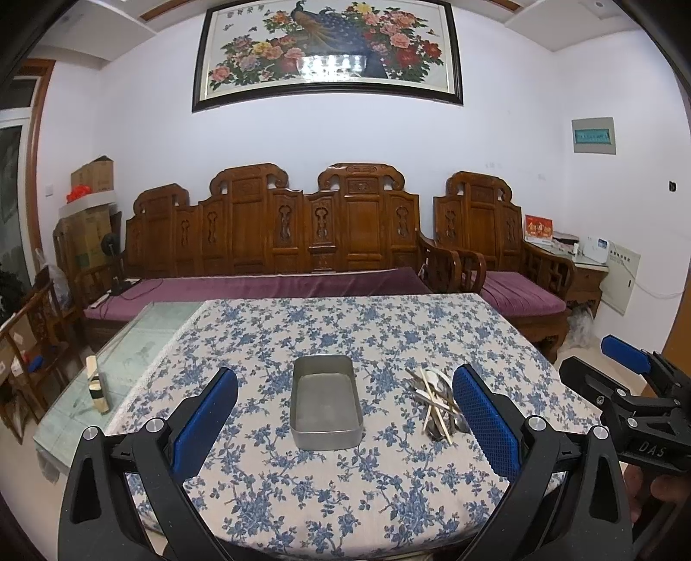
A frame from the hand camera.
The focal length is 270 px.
The estimated depth of the spot at (315, 473) from the camera is 0.351 m.
In camera coordinates, the spot at (483, 157) has a depth of 1.454 m.
The distance from the spot at (315, 473) to the spot at (442, 365) is 0.393 m.
The distance between the camera and the spot at (402, 439) comes out to 0.414 m.
The estimated distance from the spot at (448, 398) to the spot at (252, 301) is 0.731 m.
The camera sees the spot at (442, 365) at a depth of 0.600 m.
The distance separating the spot at (483, 157) and the spot at (266, 145) is roughly 1.430 m.
Of the spot at (252, 301) and the spot at (448, 398), the one farther from the camera is the spot at (252, 301).
